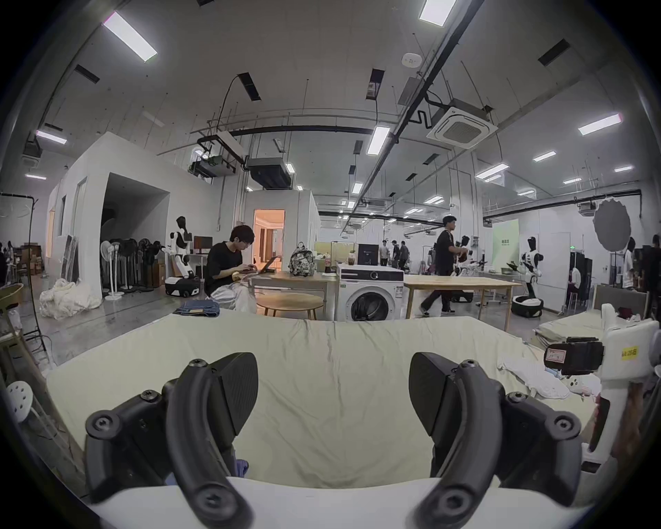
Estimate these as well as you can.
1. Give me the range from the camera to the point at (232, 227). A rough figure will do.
~585 cm
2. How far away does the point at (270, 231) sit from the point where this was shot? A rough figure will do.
~698 cm
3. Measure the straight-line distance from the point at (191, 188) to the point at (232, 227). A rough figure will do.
~187 cm
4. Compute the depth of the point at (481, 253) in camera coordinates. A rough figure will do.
~572 cm
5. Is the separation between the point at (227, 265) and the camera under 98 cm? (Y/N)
N
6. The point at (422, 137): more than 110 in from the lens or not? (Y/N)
Y
